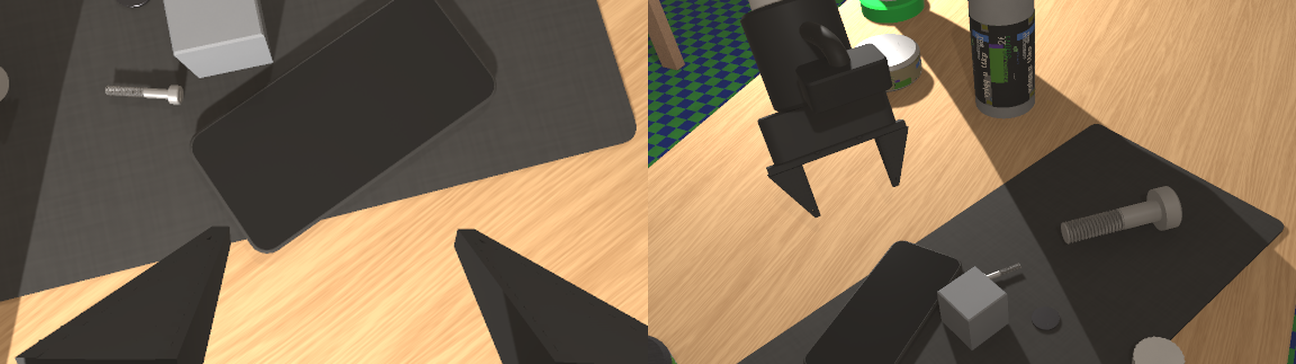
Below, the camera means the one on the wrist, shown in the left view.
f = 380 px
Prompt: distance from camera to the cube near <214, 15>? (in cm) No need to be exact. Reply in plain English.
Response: The cube near <214, 15> sits about 16cm away.

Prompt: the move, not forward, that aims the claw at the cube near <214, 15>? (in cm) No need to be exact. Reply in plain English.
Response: Shift it 5cm left and 5cm up.

